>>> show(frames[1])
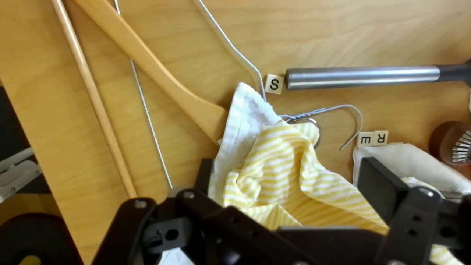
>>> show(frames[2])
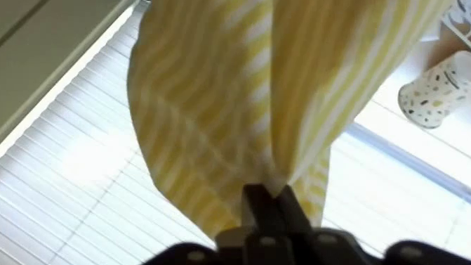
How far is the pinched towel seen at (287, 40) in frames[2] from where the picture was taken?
16.9 centimeters
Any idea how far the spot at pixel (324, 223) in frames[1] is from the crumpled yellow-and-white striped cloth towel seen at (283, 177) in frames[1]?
6.2 centimeters
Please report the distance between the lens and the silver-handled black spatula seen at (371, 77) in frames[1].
26.6 centimeters
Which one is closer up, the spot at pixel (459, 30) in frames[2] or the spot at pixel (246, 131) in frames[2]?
The spot at pixel (246, 131) in frames[2]
